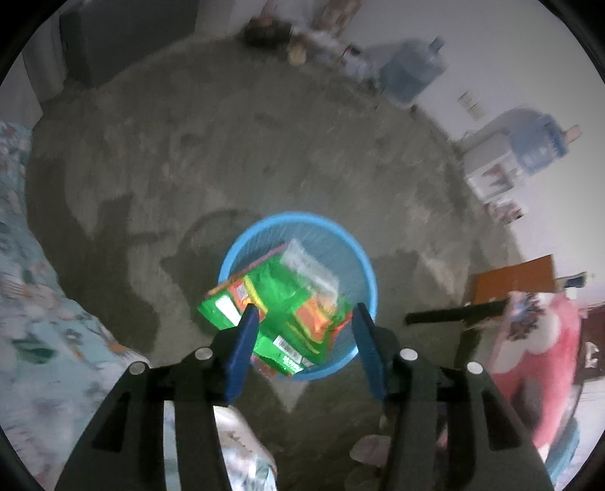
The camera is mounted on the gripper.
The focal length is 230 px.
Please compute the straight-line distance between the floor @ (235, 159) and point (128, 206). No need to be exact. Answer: 30 cm
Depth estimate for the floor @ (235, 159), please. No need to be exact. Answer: 55 cm
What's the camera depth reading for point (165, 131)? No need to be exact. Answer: 49 cm
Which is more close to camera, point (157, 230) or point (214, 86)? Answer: Point (157, 230)
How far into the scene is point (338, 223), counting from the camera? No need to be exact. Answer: 63 cm
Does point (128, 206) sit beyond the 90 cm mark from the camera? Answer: No
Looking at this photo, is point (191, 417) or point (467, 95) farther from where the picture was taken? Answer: Point (467, 95)
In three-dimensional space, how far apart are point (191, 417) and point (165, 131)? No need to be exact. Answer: 68 cm
